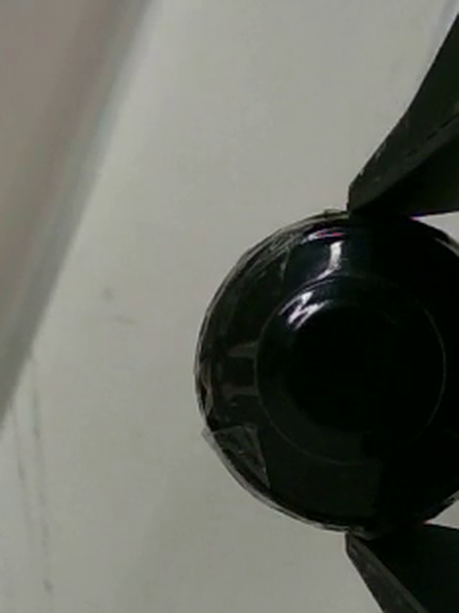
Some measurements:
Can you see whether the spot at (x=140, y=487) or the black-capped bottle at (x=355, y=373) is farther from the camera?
The spot at (x=140, y=487)
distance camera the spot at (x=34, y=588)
49.1 cm
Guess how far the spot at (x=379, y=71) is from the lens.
44.4 cm
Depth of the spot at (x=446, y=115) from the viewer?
9.3 cm
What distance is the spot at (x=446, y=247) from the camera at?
13.1 cm
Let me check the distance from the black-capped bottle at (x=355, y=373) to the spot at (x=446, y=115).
4.6 cm
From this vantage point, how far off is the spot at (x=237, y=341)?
13.0 cm
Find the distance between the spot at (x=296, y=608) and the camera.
40.1 cm
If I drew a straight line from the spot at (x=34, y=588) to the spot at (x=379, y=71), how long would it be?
38.2 cm
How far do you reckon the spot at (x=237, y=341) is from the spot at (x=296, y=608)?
31.4 cm
